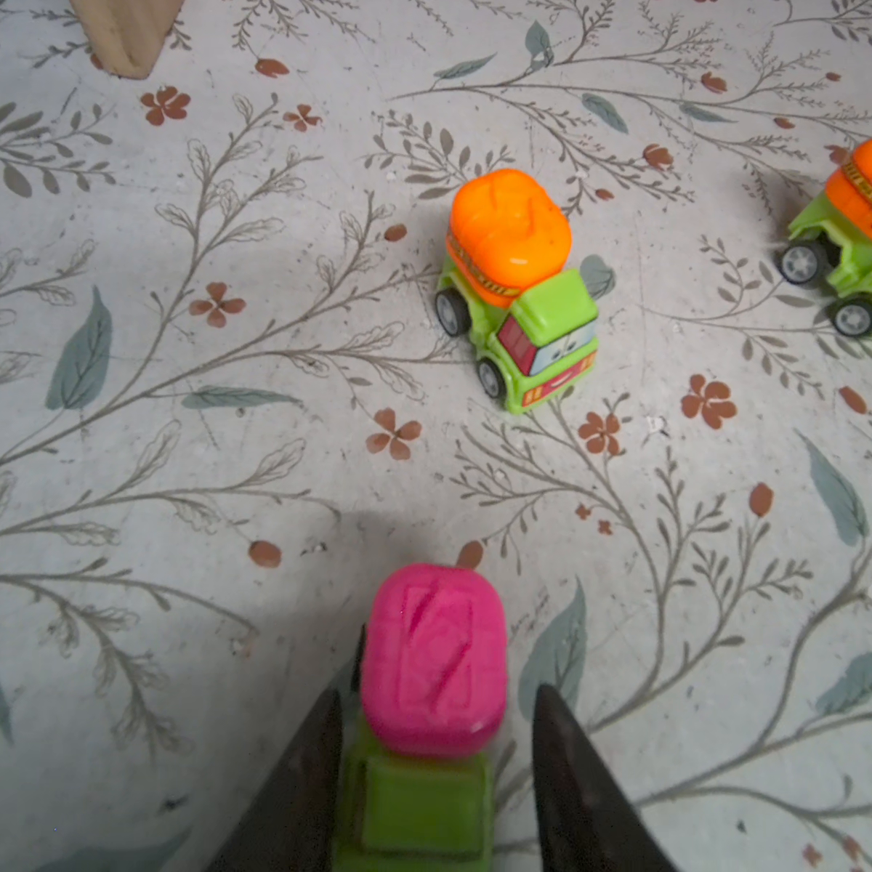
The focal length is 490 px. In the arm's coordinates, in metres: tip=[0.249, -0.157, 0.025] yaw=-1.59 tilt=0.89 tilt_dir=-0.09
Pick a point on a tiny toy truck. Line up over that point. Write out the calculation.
Tiny toy truck: pixel (423, 808)
Where the gripper would land: (432, 719)
Gap right in the picture ≈ -0.003 m
Gap up in the picture ≈ -0.011 m
Picture right, in the arm's axes = (cos(yaw), sin(yaw)) = (cos(-1.59), sin(-1.59)) = (-0.019, -1.000)
Picture up, in the arm's axes = (-sin(yaw), cos(yaw)) = (1.000, -0.019)
Move = gap right × picture right + gap up × picture up = -0.003 × (-0.019, -1.000) + (-0.011) × (1.000, -0.019) = (-0.011, 0.003) m
Goal = tip + move = (0.249, -0.157) + (-0.011, 0.003) = (0.238, -0.154) m
Distance to move = √((-0.011)² + 0.003²) = 0.011 m
Lined up already (within 0.02 m)? 0.011 < 0.02, so yes
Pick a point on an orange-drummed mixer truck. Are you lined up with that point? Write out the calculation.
Orange-drummed mixer truck: pixel (517, 288)
Where the gripper would land: (432, 719)
Gap right in the picture ≈ 0.018 m
Gap up in the picture ≈ 0.085 m
Picture right, in the arm's axes = (cos(yaw), sin(yaw)) = (cos(-1.59), sin(-1.59)) = (-0.019, -1.000)
Picture up, in the arm's axes = (-sin(yaw), cos(yaw)) = (1.000, -0.019)
Move = gap right × picture right + gap up × picture up = 0.018 × (-0.019, -1.000) + 0.085 × (1.000, -0.019) = (0.085, -0.020) m
Goal = tip + move = (0.249, -0.157) + (0.085, -0.020) = (0.334, -0.177) m
Distance to move = √(0.085² + (-0.020)²) = 0.087 m
Lined up (within 0.02 m)? 0.087 ≥ 0.02, so no
